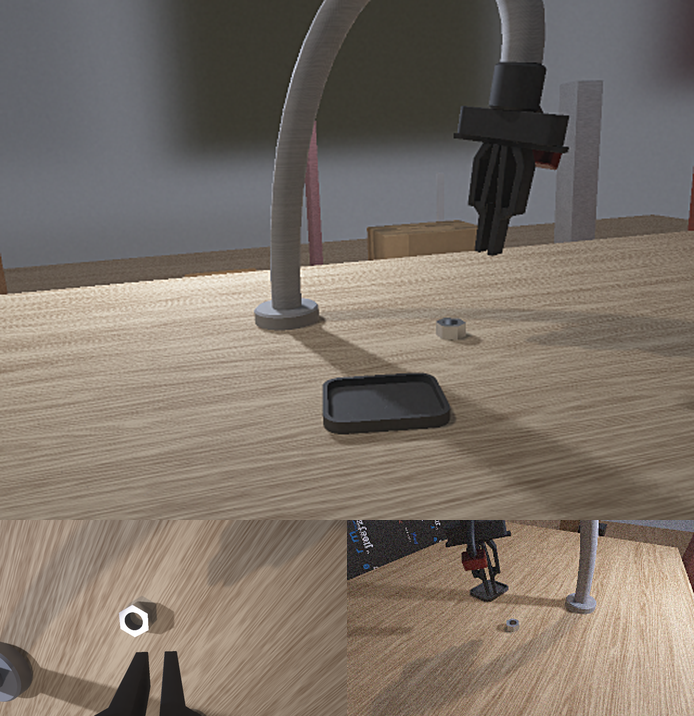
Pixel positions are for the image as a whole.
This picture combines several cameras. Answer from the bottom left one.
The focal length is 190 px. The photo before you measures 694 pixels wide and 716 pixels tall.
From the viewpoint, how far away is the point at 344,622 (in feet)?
0.61

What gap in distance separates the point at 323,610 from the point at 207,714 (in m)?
0.18

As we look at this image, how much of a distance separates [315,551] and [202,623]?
0.12m

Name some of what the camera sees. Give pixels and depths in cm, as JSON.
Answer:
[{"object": "nut", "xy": [130, 624], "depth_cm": 21.4}]

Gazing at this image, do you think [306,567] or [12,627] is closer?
[306,567]

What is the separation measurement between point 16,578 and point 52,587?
4.8 cm

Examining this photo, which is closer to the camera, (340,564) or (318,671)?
(340,564)

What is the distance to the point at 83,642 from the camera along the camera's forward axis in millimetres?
242

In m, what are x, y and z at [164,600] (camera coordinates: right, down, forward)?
(-0.010, -0.019, 0.208)

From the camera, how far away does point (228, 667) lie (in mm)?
222

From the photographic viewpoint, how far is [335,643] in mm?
195

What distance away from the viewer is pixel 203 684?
0.23 metres

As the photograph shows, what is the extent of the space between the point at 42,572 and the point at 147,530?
0.450 feet

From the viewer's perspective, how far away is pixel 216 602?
0.657ft

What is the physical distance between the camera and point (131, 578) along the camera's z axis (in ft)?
0.68

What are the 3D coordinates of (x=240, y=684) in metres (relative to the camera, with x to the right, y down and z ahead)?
(0.081, 0.081, 0.226)

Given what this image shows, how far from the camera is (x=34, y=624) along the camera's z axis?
0.24 metres

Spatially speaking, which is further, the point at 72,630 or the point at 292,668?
the point at 72,630
